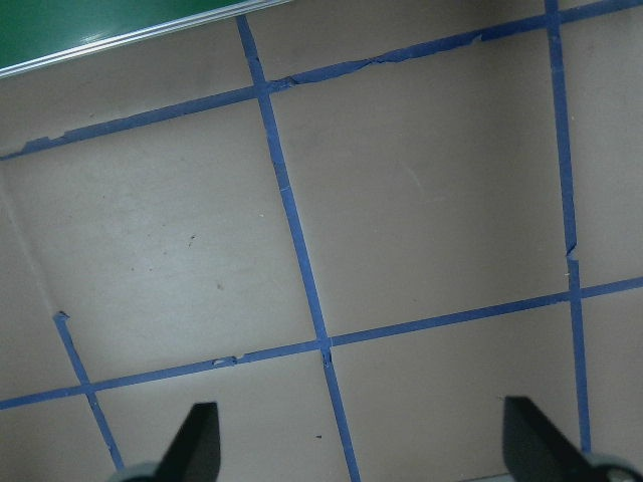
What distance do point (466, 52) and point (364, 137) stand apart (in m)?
0.106

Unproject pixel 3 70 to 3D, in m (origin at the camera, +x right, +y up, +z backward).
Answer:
(-0.227, 0.120, -0.325)

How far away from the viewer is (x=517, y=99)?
15.21 inches

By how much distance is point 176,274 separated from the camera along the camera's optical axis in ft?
1.436

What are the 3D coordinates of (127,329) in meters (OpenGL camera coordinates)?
(-0.195, -0.088, -0.455)

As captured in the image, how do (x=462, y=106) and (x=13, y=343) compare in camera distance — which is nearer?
(x=462, y=106)

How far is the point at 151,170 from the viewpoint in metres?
0.409

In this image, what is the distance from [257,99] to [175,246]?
0.504 ft

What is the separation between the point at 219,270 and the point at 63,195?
15.4cm

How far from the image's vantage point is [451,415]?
1.565 feet

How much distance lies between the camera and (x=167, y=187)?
413 millimetres

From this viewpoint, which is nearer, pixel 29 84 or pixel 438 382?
pixel 29 84

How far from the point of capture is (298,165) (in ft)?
1.331

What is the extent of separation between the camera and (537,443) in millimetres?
122

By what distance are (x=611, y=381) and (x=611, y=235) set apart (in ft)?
0.504

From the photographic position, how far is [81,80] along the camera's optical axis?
1.274ft

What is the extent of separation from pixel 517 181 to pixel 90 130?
0.373m

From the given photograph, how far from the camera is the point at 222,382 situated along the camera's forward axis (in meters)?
0.471

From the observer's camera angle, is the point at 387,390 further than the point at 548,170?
Yes

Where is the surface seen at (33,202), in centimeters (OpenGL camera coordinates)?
(-26.5, 3.5, -42.0)

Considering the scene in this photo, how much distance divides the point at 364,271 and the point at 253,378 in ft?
0.520
